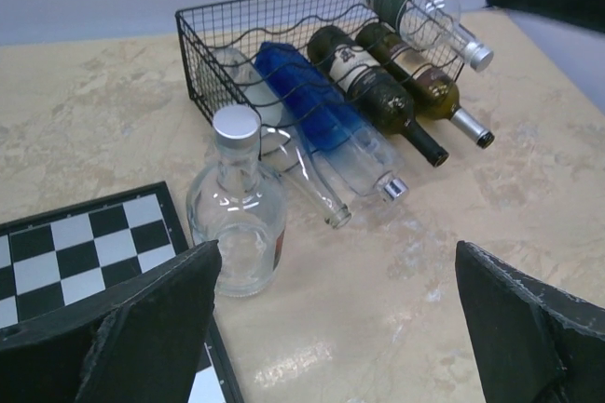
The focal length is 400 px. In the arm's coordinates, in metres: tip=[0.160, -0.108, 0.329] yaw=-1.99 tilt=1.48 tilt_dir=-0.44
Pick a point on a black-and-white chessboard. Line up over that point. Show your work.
Black-and-white chessboard: pixel (41, 261)
Where the gripper would land: (287, 394)
Gap right in the picture ≈ -0.263 m
Gap up in the picture ≈ 0.111 m
Picture right, in the arm's axes = (cos(yaw), sin(yaw)) = (cos(-1.99), sin(-1.99)) = (-0.407, -0.913)
Picture up, in the arm's axes = (-sin(yaw), cos(yaw)) = (0.913, -0.407)
Move = gap right · picture right + gap up · picture up = -0.263 · (-0.407, -0.913) + 0.111 · (0.913, -0.407) = (0.208, 0.195) m
New position = tip + move = (0.160, -0.108) + (0.208, 0.195) = (0.368, 0.087) m
Length of the move = √(0.208² + 0.195²) = 0.285 m
Lined up before moving (within 0.02 m)? 0.285 ≥ 0.02, so no
